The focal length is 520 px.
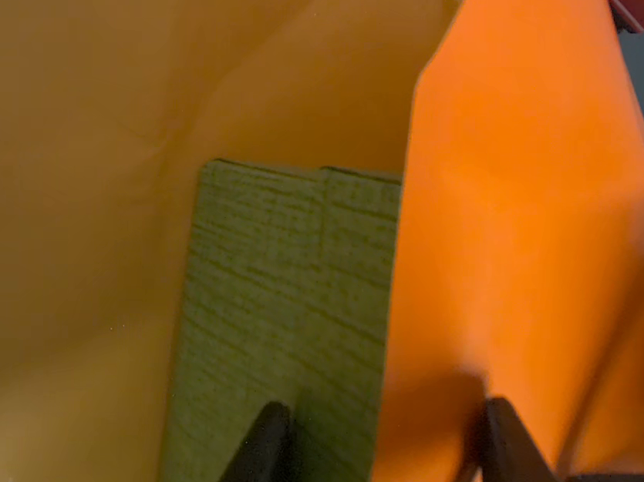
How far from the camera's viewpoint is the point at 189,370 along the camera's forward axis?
5.12 inches

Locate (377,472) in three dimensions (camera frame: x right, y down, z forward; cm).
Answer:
(0.9, 3.1, 8.2)

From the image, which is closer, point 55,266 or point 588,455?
point 55,266

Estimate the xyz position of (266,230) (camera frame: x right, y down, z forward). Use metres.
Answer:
(-0.010, -0.003, 0.105)

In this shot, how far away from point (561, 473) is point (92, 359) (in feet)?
0.368

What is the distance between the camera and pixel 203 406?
12.4 cm

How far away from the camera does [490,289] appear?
95 mm

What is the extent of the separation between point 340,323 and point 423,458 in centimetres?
2.3

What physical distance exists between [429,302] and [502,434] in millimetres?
26

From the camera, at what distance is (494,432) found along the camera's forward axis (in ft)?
0.299

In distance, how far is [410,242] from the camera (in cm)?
7.9

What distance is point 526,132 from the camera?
96mm

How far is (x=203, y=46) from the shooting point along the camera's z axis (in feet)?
0.405

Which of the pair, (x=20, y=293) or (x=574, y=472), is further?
(x=574, y=472)

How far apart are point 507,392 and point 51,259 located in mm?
95

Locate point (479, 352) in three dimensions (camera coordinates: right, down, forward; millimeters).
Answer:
(28, 18, 93)

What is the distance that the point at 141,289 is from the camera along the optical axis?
12.9cm

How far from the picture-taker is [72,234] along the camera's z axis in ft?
0.384
